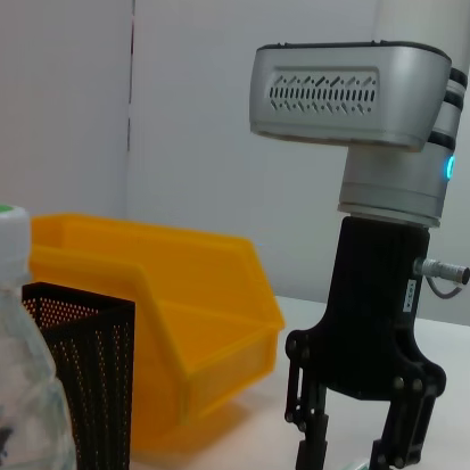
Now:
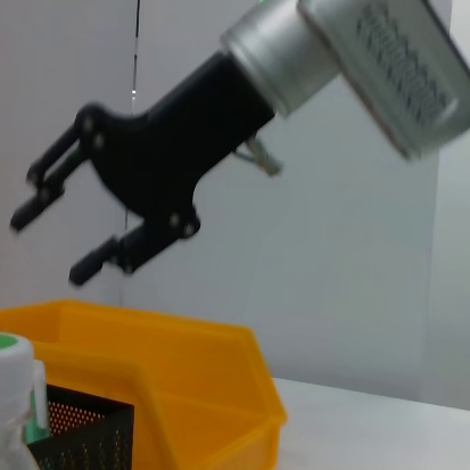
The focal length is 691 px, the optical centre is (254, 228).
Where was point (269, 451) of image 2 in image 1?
[267, 354]
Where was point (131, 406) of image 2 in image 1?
[132, 303]
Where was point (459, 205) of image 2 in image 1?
[466, 134]
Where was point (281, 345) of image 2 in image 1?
[283, 264]
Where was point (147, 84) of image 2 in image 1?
[147, 0]
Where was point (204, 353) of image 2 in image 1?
[204, 263]
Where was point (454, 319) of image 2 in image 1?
[457, 248]
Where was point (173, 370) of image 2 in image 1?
[175, 279]
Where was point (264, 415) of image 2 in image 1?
[263, 322]
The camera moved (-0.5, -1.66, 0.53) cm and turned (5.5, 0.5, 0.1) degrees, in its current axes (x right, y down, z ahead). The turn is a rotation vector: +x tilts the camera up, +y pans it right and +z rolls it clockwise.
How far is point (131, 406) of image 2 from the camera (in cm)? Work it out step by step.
In image 1: (132, 303)
Lens distortion: small
Corrected for the turn = (132, 303) rotated by (-5.5, -0.5, -0.1) degrees = (124, 371)
Disparity in y = 371 − 406 = -35 px
Pixels from centre = 371 − 228 = 143 px
Depth = (focal length × move down − pixels from centre × move ahead) / disparity = (691 × (-1.66) − 143 × 0.53) / (-35) = (-1147.06 − 75.79) / (-35) = -1222.85 / (-35) = 34.9 cm
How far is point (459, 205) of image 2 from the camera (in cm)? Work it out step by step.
In image 1: (466, 134)
Lens distortion: small
Corrected for the turn = (466, 134) rotated by (-5.5, -0.5, -0.1) degrees = (458, 201)
Disparity in y = 201 − 205 = -4 px, too small to triangulate
Depth ≈ 251.9 cm
